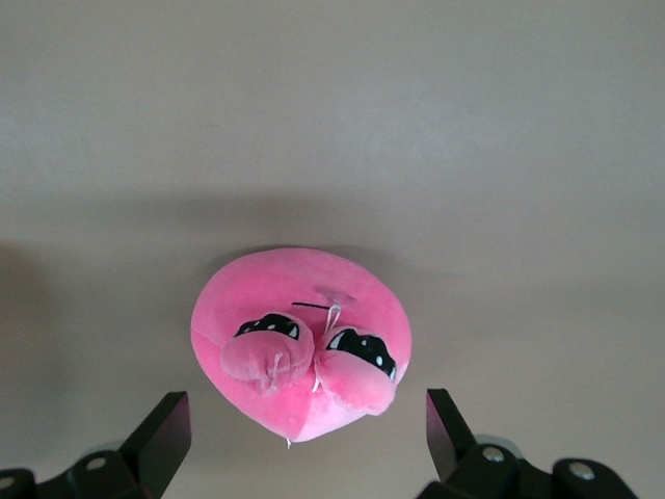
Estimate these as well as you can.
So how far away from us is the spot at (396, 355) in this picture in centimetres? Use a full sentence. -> The distance between the camera and the spot at (396, 355) comes out to 31.8 cm.
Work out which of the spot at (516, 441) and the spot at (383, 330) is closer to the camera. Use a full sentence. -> In the depth comparison of the spot at (516, 441) and the spot at (383, 330), the closer one is the spot at (383, 330).
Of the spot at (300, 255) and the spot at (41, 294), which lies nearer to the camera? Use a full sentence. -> Weighing the spot at (300, 255) against the spot at (41, 294) for camera distance, the nearer is the spot at (300, 255).
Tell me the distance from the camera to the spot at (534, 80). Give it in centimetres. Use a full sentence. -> The estimated depth of the spot at (534, 80) from the camera is 36.9 cm.
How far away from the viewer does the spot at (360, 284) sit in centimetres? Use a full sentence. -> The estimated depth of the spot at (360, 284) from the camera is 32.8 cm.
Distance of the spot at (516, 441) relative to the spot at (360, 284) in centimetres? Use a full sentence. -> As the crow flies, the spot at (360, 284) to the spot at (516, 441) is 28.8 cm.
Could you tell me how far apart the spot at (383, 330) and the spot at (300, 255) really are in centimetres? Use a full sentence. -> The direct distance between the spot at (383, 330) and the spot at (300, 255) works out to 9.4 cm.
